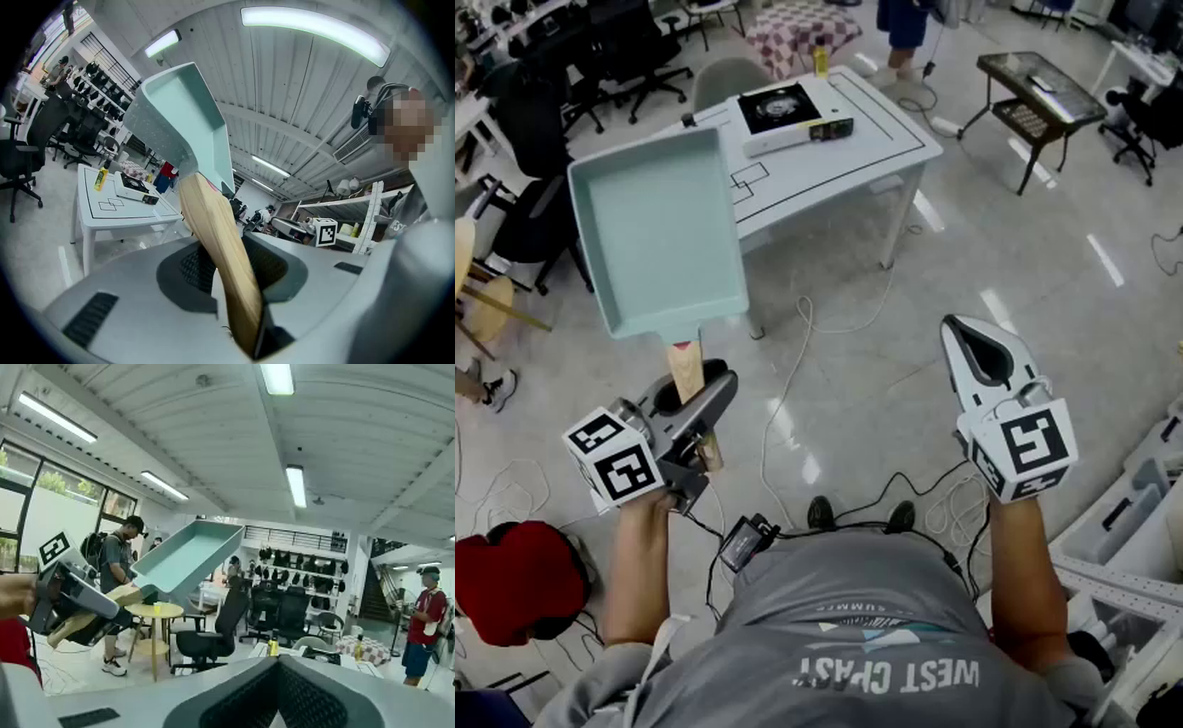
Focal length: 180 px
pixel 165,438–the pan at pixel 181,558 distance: 285 cm
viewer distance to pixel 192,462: 318 cm
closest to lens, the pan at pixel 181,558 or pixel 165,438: the pan at pixel 181,558
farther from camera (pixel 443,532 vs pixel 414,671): pixel 443,532
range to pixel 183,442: 263 cm
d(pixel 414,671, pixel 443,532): 343 cm
